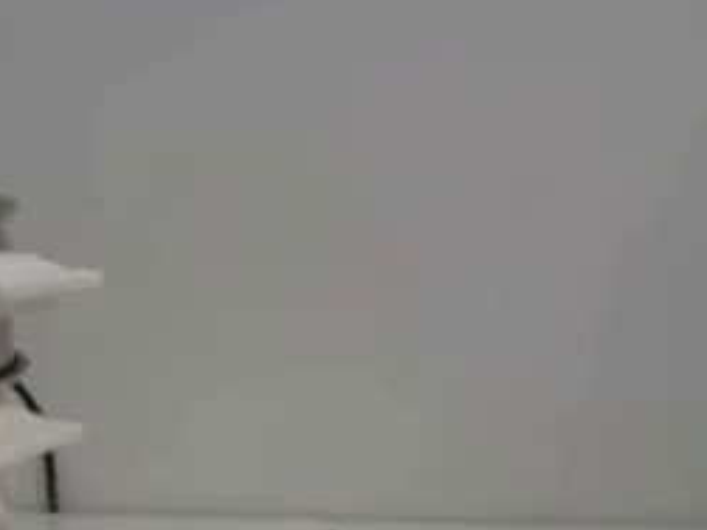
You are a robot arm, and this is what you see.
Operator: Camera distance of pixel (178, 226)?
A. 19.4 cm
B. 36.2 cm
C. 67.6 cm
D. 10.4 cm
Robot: C.
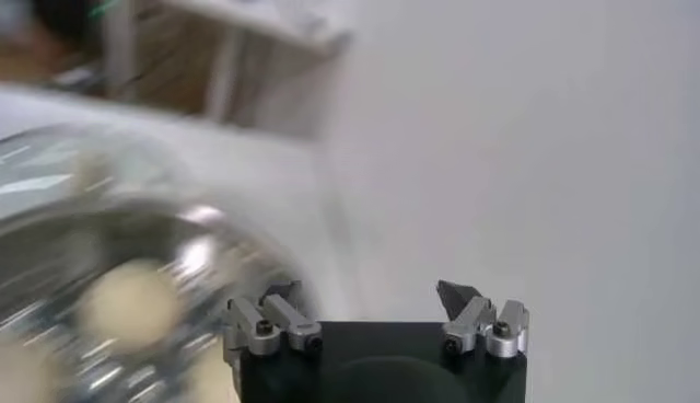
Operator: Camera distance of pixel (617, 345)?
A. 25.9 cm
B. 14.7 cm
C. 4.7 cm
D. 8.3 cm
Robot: A.
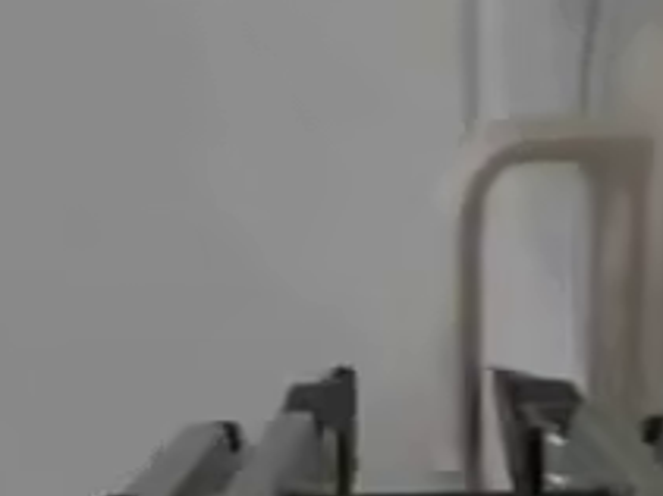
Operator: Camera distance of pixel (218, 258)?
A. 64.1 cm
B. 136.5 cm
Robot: A.
